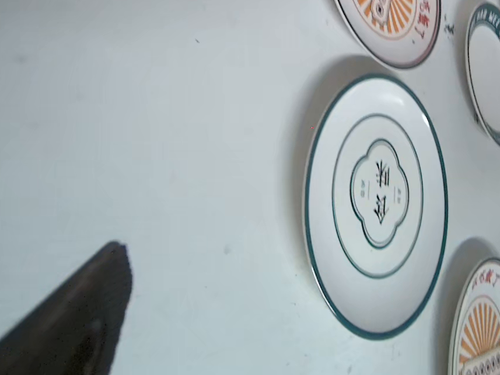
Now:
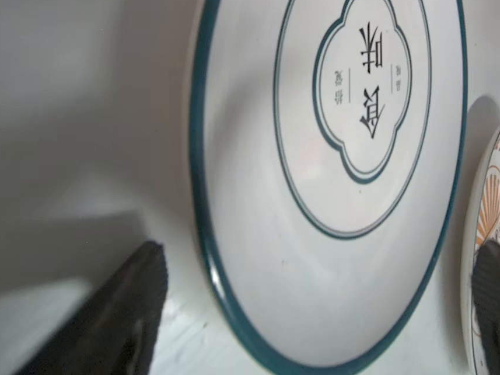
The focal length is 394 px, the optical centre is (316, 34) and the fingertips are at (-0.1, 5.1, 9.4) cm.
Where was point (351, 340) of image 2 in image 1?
[375, 324]
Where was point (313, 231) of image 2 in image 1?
[349, 263]
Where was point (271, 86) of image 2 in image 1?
[331, 179]
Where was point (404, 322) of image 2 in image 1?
[403, 328]
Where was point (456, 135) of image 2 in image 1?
[439, 241]
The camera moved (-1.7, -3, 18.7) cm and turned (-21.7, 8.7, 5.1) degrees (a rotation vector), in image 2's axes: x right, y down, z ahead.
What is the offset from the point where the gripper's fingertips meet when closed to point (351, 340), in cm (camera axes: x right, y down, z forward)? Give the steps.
In image 1: (375, 324)
Lens distortion: small
With the camera's turn undone = (375, 324) rotated by (21.7, -8.7, -5.1) degrees = (324, 132)
Shift in y = 132 - 340 = -208 px
Pixels from centre = 132 - 34 = 98 px
Depth = (focal length * move down - pixels from centre * move ahead) / shift = (394 * (-3) - 98 * 18.7) / (-208) = (-1182 - 1832.6) / (-208) = -3014.6 / (-208) = 14.5 cm
Right of the camera ≈ 1.3 cm
Down from the camera ≈ 10.6 cm
From the fingertips = (right, down, depth) - fingertips = (1.3, 10.6, 14.5) - (-0.1, 5.1, 9.4) = (1.4, 5.5, 5.1) cm
If I closed now, would that point be between the fingertips? no
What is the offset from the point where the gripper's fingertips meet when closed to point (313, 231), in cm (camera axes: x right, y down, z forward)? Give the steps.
In image 1: (349, 263)
Lens distortion: small, but non-square pixels can throw off triangulation
Depth ≈ 14.0 cm
Right of the camera ≈ -0.1 cm
Down from the camera ≈ 6.5 cm
From the fingertips = (right, down, depth) - fingertips = (-0.1, 6.5, 14.0) - (-0.1, 5.1, 9.4) = (0.0, 1.4, 4.6) cm
If I closed now, would that point be between the fingertips? no
